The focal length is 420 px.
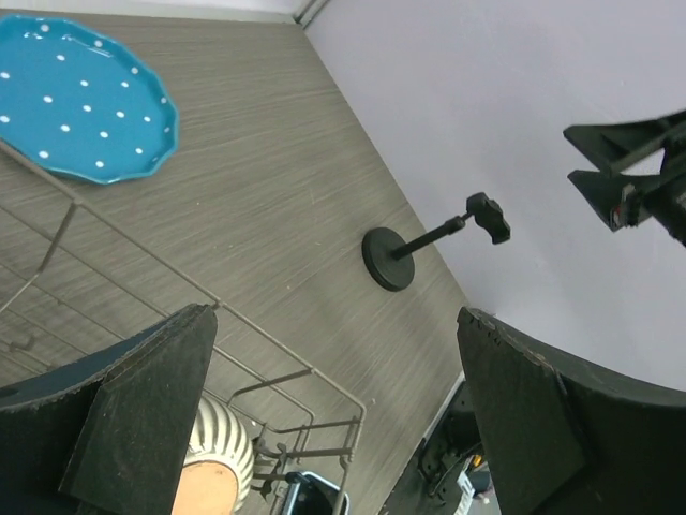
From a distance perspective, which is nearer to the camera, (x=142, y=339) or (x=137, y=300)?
(x=142, y=339)

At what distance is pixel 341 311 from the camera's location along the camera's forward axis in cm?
59.6

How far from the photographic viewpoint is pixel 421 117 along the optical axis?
80.0 cm

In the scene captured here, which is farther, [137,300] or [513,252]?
[513,252]

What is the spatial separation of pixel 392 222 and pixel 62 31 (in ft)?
1.757

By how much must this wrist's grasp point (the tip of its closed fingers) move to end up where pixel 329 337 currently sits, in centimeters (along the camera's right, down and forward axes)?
(-1.6, 8.6, 41.5)

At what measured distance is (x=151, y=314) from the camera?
421 mm

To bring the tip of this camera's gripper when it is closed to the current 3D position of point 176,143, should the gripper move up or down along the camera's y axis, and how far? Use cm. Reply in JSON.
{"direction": "up", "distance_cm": 15.4}

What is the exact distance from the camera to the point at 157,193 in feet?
1.557

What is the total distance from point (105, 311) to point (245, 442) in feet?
0.655

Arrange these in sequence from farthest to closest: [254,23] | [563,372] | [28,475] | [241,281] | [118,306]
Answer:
[254,23], [241,281], [118,306], [563,372], [28,475]

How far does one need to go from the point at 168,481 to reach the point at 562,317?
843 mm

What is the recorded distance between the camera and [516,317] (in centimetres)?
83.2

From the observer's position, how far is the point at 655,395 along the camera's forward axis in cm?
6.7

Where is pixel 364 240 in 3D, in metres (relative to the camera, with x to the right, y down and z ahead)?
(0.034, -0.030, 0.685)

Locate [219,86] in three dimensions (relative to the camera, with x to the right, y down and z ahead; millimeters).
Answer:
(-180, -250, 603)

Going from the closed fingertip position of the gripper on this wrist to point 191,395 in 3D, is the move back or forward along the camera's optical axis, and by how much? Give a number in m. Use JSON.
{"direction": "back", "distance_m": 0.024}

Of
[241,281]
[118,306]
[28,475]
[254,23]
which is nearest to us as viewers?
[28,475]

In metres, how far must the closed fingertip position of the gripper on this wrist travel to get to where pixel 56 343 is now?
0.325

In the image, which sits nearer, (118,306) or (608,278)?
(118,306)

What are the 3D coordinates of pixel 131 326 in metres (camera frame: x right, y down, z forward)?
(-0.205, 0.065, 0.404)

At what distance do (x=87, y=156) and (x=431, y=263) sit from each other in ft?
1.906

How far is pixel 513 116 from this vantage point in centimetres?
70.9

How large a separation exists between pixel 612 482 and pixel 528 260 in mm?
793

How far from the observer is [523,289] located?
82.6 cm

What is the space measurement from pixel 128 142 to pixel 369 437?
0.459 m

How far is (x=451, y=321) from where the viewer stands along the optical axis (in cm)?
77.2
